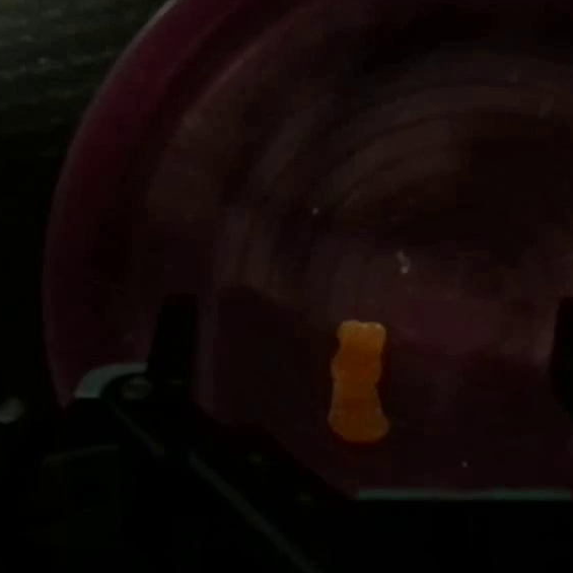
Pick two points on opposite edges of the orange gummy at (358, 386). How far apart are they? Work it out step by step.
Actual span ≈ 3.1 cm
Edge pixels: (358, 320), (358, 443)
Span in pixels = 443 − 320 = 123 px
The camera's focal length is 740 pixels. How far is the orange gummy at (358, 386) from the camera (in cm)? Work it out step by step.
Depth = focal length × actual span / span in pixels = 740 × 3.1 / 123 = 18.7 cm
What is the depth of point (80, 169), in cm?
15.0
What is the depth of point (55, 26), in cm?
15.9
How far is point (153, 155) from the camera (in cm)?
16.6
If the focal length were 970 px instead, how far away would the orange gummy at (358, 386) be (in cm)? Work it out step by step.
Depth = focal length × actual span / span in pixels = 970 × 3.1 / 123 = 24.4 cm
